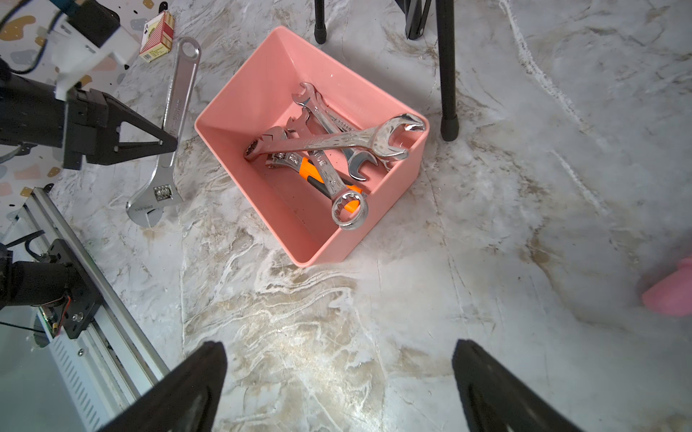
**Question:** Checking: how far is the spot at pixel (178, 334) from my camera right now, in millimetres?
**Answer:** The depth is 325 millimetres.

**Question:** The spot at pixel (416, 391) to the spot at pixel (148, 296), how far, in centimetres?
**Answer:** Roughly 38.6 centimetres.

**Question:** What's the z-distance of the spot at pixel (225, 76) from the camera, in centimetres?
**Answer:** I'd estimate 43.4 centimetres.

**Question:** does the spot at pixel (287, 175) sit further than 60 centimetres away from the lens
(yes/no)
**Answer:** no

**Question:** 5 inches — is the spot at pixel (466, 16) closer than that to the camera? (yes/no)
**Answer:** no

